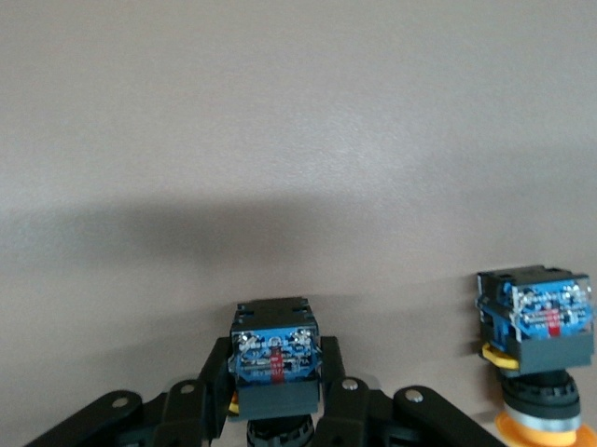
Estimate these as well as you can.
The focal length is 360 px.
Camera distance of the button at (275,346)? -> About 13.7 centimetres
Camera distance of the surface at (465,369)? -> About 17.3 centimetres
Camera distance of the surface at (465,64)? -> About 16.0 centimetres
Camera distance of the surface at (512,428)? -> About 15.9 centimetres
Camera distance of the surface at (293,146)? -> About 16.0 centimetres
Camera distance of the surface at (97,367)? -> About 16.4 centimetres
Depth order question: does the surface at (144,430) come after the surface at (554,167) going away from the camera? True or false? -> False
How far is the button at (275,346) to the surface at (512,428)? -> About 11.5 centimetres
